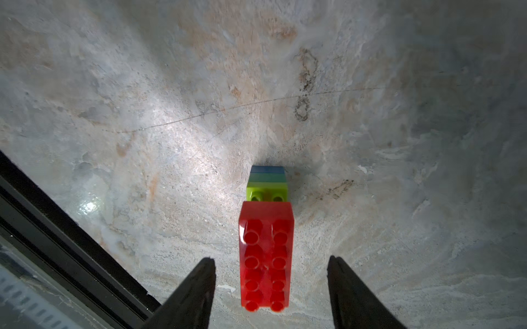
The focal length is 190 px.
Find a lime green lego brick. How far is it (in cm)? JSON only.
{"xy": [262, 191], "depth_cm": 14.8}
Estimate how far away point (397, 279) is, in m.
0.229
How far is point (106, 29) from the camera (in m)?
0.144
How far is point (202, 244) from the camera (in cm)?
21.0
